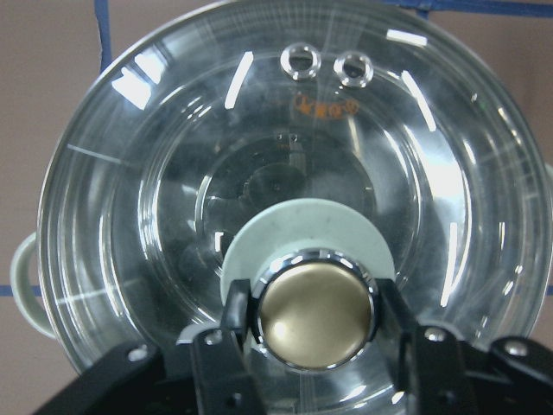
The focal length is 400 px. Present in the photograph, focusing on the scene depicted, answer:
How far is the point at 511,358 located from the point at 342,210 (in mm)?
76

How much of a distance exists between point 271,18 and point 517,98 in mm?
238

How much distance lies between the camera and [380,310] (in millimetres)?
143

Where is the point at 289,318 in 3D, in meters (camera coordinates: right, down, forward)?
(0.002, 0.038, 0.138)

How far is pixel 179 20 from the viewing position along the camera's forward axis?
18.2 cm

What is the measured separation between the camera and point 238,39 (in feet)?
0.630

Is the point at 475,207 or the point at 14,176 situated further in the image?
the point at 14,176

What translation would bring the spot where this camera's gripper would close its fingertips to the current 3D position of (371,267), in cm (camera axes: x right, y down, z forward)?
(2.3, -1.5, -0.1)

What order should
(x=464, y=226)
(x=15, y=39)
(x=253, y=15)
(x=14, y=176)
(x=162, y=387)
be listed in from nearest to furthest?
(x=162, y=387)
(x=253, y=15)
(x=464, y=226)
(x=15, y=39)
(x=14, y=176)

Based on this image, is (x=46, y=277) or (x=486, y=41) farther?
(x=486, y=41)

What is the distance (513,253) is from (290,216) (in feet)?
0.393

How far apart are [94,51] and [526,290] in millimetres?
320

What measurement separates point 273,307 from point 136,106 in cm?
12.0

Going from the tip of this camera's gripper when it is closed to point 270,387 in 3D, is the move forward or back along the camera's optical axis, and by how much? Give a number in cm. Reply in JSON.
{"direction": "forward", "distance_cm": 3.8}

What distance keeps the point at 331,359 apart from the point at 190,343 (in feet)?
0.178

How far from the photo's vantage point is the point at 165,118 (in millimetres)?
205

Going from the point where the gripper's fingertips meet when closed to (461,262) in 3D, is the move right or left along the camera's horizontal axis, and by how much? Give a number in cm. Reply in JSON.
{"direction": "right", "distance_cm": 8.2}

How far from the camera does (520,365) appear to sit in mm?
96

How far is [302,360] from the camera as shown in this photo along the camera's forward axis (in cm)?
13.9

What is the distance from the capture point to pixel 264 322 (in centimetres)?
13.8

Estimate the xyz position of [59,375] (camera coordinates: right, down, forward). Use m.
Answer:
(-0.198, 0.150, 0.355)

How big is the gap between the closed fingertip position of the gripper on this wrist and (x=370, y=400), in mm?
88

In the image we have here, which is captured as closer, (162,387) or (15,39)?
(162,387)

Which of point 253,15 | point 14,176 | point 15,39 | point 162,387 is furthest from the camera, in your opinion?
point 14,176

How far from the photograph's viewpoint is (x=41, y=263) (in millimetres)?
185

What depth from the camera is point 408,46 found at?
18.6 cm

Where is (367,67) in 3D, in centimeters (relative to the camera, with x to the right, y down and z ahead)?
(4.1, -6.8, 19.8)
